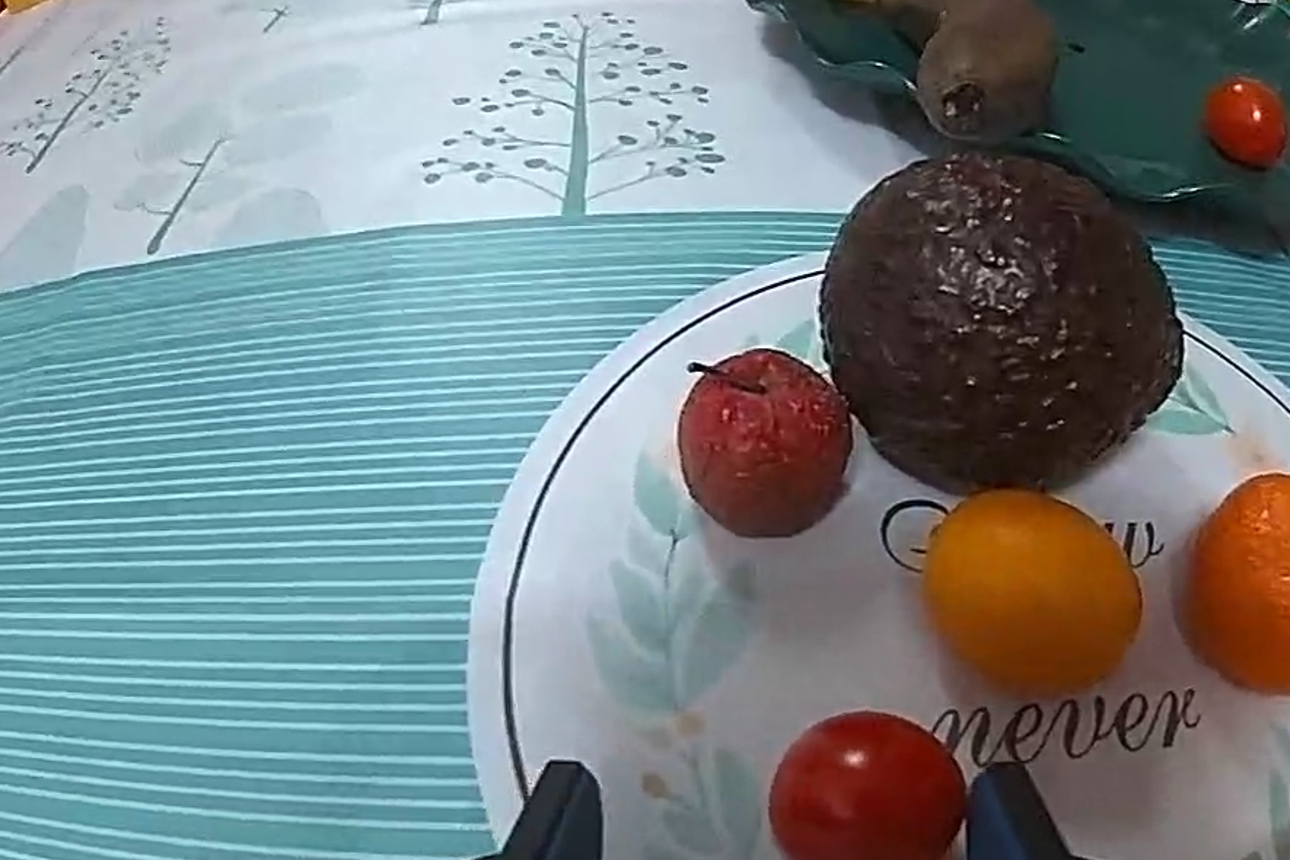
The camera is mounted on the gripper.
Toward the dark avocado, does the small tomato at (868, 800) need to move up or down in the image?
Up.

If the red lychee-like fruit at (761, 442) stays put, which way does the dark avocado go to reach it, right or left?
Left.

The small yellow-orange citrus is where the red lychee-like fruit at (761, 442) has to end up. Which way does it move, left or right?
Right.

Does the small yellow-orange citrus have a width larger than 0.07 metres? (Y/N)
N.

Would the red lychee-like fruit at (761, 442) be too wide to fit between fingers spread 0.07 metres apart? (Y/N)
N.

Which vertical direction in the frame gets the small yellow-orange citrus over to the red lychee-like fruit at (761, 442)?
Up.

